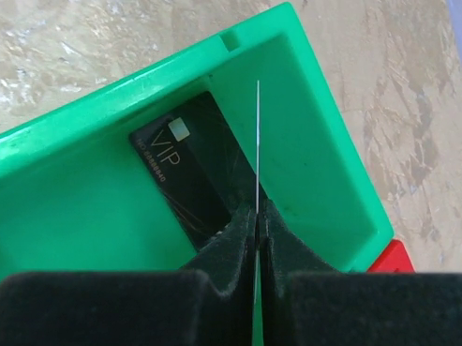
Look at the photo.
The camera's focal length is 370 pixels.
Question: Which lateral direction should the end effector move to line up with the black credit card at pixel 184,173?
Answer: left

Question: Is the green bin at pixel 76,191 to the right of the tool center point of the end effector? Answer yes or no.
Answer: no

